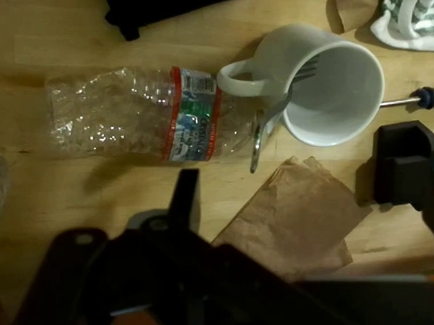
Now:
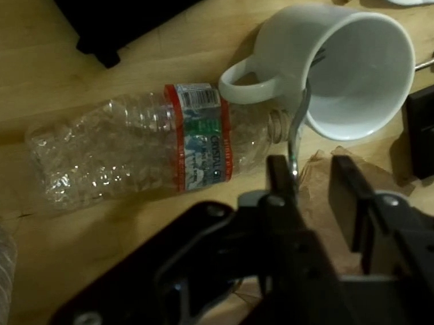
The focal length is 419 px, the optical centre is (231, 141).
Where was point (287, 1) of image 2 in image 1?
[291, 20]
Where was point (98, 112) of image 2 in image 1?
[111, 75]
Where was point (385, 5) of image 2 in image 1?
[376, 42]
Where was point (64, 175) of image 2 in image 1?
[69, 122]
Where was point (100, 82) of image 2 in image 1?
[118, 51]
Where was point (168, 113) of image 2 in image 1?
[169, 91]
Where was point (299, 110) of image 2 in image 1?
[276, 106]
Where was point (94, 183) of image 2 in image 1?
[91, 137]
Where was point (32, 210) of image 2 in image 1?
[33, 148]
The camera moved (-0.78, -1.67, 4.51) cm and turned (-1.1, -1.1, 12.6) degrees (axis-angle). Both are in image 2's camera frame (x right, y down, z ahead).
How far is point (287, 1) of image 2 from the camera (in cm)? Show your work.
In image 1: (291, 20)
Lens distortion: small
Corrected for the turn = (291, 20) rotated by (1.1, 1.1, -12.6) degrees = (271, 0)
Disparity in x = 271 − 287 = -16 px
Pixels from centre = 271 − 231 = 40 px
Depth = (focal length × move right − pixels from centre × move ahead) / disparity = (419 × (-0.78) − 40 × 4.51) / (-16) = (-326.82 − 180.4) / (-16) = -507.22 / (-16) = 31.7 cm
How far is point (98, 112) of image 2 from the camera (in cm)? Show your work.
In image 1: (111, 75)
Lens distortion: small
Corrected for the turn = (111, 75) rotated by (1.1, 1.1, -12.6) degrees = (107, 94)
Disparity in y = 94 − 112 = -18 px
Pixels from centre = 94 − 141 = -47 px
Depth = (focal length × move down − pixels from centre × move ahead) / disparity = (419 × (-1.67) − (-47) × 4.51) / (-18) = (-699.73 − (-211.97)) / (-18) = -487.76 / (-18) = 27.1 cm
